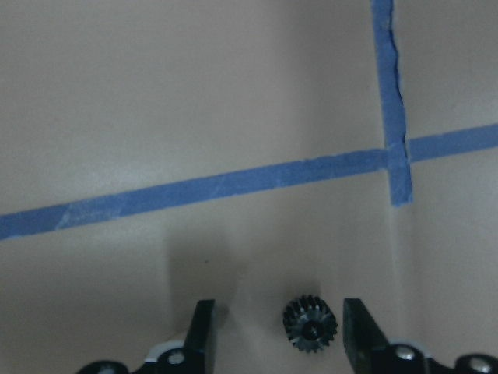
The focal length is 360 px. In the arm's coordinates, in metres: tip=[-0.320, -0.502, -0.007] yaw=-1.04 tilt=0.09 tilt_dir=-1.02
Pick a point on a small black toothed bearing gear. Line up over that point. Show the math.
Small black toothed bearing gear: at (310, 324)
Spot straight below the gripper: (279, 318)
Gap right in the picture ≈ 0.012 m
Gap up in the picture ≈ 0.001 m
Picture right, in the arm's axes = (cos(yaw), sin(yaw)) = (cos(-1.04), sin(-1.04)) = (0.506, -0.862)
Picture up, in the arm's axes = (-sin(yaw), cos(yaw)) = (0.862, 0.506)
Move = gap right * picture right + gap up * picture up = 0.012 * (0.506, -0.862) + 0.001 * (0.862, 0.506) = (0.007, -0.010) m
Target = tip + move = (-0.320, -0.502) + (0.007, -0.010) = (-0.313, -0.512) m
Length of the move = sqrt(0.007^2 + (-0.010)^2) = 0.012 m
Already lined up (within 0.02 m)? 0.012 < 0.02, so yes
